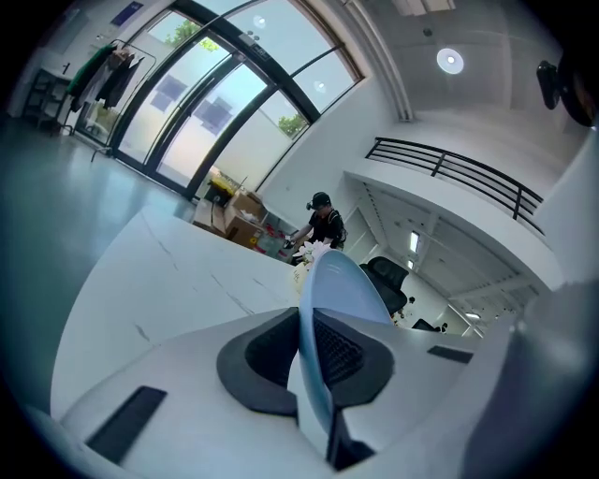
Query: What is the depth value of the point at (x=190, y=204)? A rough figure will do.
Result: 1.9 m
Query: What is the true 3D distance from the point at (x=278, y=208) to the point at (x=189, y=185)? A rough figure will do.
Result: 1.6 m
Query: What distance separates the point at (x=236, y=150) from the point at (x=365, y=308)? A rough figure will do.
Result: 2.7 m
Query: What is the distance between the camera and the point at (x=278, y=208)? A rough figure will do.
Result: 2.6 m
